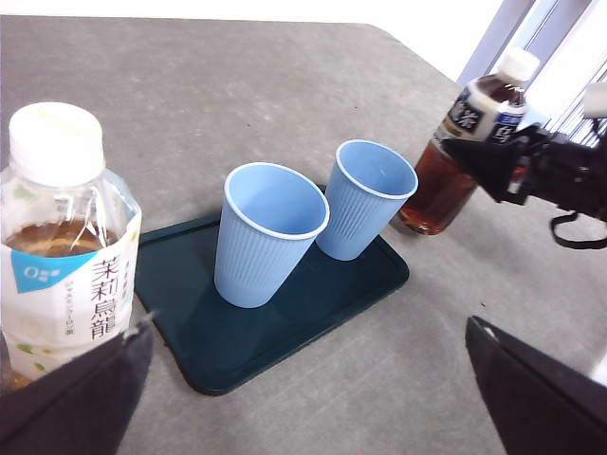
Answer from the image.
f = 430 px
Prompt: would 600 mm of forward travel leave the gripper short of the dark bottle at pixel (438,185)
Write 1 for yes and 0 for no. Write "not visible" for anything that's not in the picture.
Response: 0

